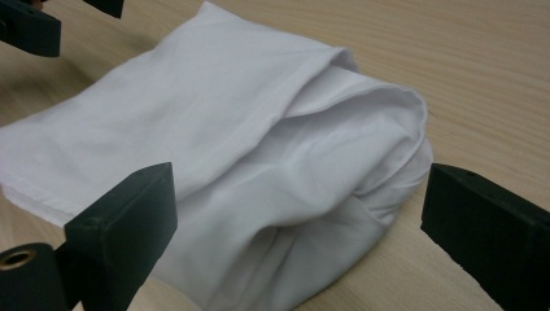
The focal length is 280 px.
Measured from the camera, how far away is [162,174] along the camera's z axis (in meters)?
0.080

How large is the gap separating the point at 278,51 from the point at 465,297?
0.496 feet

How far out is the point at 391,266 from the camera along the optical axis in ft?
0.436

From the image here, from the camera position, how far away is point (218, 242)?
0.345ft

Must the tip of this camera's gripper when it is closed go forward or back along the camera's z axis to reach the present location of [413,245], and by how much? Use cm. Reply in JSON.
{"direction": "forward", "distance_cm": 2.6}

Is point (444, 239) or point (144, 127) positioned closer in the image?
point (444, 239)

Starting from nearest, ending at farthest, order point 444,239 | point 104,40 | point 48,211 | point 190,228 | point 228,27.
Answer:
point 444,239
point 190,228
point 48,211
point 228,27
point 104,40

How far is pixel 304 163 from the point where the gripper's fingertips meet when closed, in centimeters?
1.0

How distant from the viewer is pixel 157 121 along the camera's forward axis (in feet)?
0.489

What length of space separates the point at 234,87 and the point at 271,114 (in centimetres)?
3.2

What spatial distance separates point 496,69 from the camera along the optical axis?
21.0 centimetres

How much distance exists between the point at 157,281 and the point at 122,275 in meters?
0.084

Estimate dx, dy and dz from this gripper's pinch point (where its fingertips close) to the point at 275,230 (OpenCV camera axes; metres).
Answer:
(-0.008, 0.022, 0.004)

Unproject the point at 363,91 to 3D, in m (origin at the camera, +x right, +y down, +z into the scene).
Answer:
(0.041, -0.030, 0.128)

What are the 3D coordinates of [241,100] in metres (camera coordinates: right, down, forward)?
(-0.016, -0.028, 0.140)

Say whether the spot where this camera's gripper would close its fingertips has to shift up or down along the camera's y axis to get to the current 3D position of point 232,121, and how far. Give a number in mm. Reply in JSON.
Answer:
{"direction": "up", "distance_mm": 25}

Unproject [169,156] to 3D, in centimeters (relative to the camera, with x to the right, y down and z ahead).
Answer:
(-5.0, 0.0, 13.4)

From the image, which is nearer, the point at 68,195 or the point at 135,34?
the point at 68,195

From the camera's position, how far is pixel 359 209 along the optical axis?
122 millimetres

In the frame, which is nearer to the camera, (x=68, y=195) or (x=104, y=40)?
(x=68, y=195)

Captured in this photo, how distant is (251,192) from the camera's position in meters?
0.115

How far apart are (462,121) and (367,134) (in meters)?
0.101

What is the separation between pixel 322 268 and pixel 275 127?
6.7 cm

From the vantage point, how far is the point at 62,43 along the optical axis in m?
0.297

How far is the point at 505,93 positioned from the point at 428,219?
0.171 m

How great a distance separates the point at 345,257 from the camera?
0.427 ft

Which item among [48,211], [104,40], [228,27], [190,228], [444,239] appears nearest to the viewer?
[444,239]
